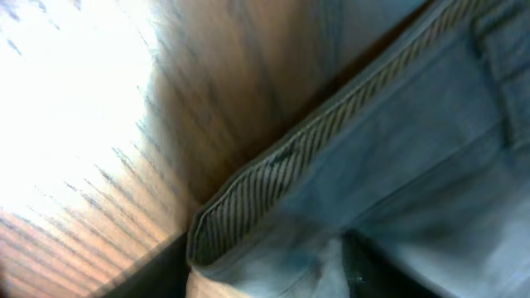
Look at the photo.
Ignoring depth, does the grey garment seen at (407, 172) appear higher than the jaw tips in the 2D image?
Yes.
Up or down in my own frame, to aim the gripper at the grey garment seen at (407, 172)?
The gripper should go up.
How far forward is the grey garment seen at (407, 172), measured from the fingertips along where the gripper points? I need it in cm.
About 0.7cm along the axis.
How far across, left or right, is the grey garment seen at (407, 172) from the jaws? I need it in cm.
4.8cm right, roughly.
